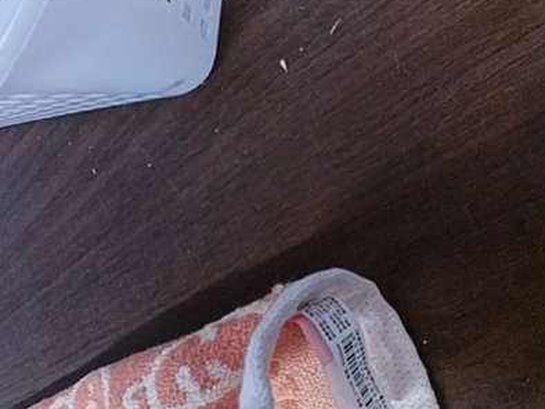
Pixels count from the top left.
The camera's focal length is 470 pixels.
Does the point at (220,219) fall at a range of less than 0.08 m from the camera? no
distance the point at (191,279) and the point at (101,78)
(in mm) 85 mm
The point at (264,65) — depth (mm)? 171 mm
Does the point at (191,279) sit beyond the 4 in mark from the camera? yes
